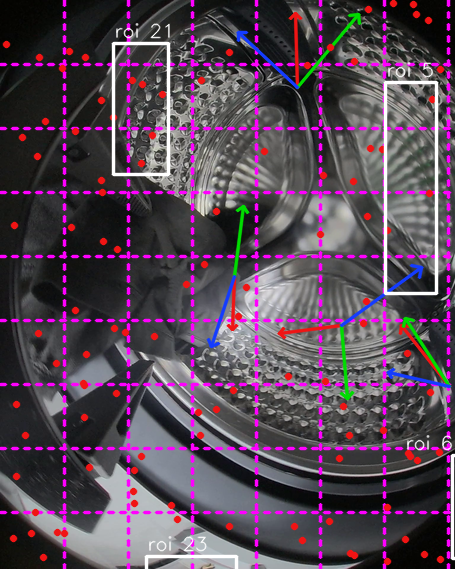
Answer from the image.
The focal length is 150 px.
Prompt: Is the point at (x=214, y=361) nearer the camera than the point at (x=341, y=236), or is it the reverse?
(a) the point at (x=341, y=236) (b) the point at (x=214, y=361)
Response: a

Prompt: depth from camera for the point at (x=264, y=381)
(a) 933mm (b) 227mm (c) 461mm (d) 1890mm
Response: b

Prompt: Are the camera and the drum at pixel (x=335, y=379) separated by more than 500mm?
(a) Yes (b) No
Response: b

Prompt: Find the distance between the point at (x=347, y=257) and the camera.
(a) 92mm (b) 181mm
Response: b

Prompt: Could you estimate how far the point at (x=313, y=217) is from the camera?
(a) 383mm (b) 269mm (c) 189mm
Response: c

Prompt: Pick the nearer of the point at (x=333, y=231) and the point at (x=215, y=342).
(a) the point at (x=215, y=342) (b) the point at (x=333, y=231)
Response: b

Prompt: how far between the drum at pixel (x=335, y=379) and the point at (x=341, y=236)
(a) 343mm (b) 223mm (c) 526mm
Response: b

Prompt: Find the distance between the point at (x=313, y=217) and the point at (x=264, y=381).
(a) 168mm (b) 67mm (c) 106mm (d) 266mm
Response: d

